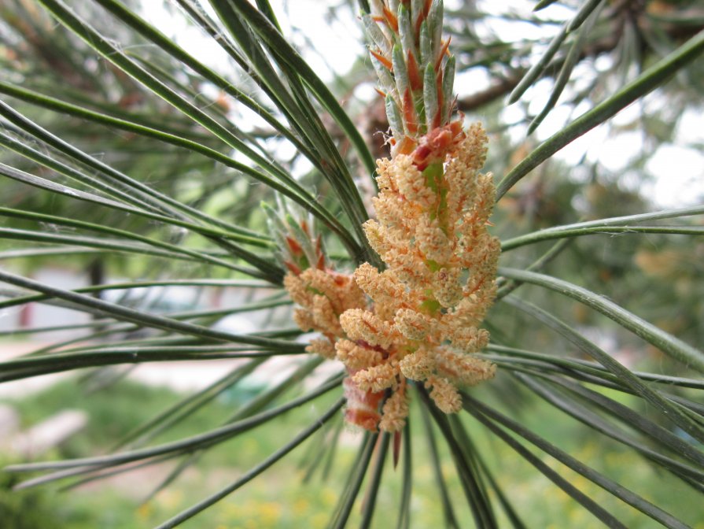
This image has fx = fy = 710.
Give me the longest visible dimension of the yellow pollen cone cluster seen at [413, 285]. (in metres) Leave out the unit.
=> 0.038
Before I pick it up, is the yellow pollen cone cluster seen at [413, 285] wider than 0.04m? (yes/no)
=> No.
